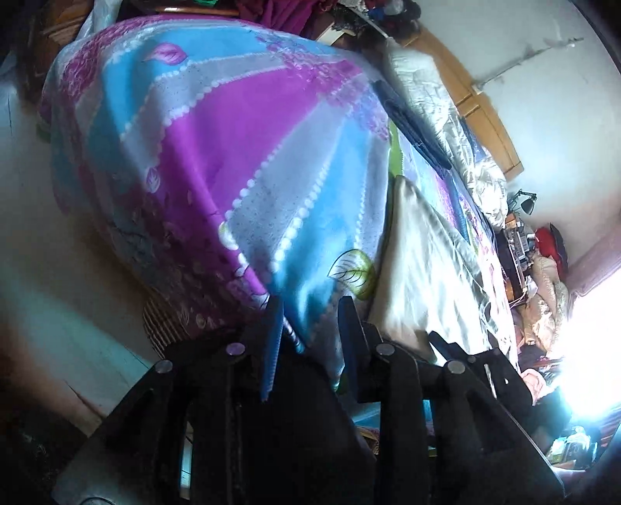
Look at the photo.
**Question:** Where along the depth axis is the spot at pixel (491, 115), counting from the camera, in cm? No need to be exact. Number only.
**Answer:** 123

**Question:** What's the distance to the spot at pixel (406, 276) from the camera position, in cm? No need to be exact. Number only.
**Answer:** 20

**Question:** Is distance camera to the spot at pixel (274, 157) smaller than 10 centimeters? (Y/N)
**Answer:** N

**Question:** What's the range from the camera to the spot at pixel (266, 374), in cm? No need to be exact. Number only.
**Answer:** 7

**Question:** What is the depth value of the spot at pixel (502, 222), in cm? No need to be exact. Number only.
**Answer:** 129

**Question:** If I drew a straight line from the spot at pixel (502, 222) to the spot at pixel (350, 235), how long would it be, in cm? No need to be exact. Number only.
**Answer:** 178

